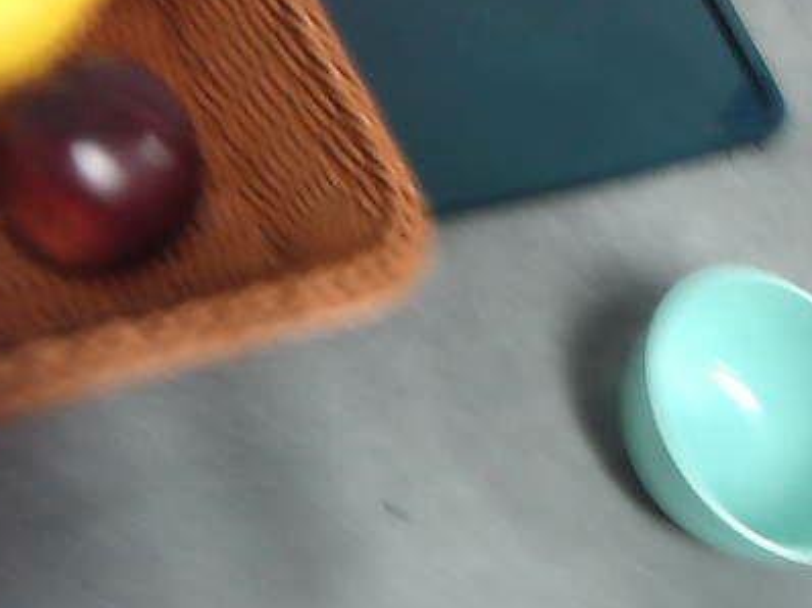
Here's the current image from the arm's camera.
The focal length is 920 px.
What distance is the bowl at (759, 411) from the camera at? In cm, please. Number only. 42.5
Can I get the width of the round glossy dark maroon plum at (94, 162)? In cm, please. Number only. 6.3
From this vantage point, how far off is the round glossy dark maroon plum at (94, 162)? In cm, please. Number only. 26.4
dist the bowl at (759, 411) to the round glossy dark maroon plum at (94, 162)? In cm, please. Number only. 28.7
